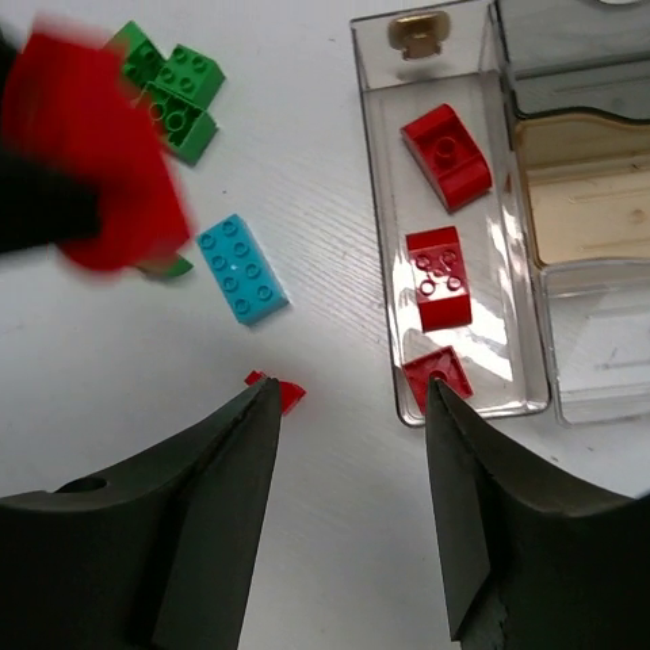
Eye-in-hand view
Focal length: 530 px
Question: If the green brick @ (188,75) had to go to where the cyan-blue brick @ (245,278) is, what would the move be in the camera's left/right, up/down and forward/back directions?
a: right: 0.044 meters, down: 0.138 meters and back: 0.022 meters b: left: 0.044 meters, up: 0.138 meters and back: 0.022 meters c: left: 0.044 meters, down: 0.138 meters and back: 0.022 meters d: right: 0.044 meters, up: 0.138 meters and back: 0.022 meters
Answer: a: right: 0.044 meters, down: 0.138 meters and back: 0.022 meters

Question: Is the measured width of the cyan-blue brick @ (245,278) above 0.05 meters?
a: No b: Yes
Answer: a: No

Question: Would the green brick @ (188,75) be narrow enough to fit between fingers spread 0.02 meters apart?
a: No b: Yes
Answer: a: No

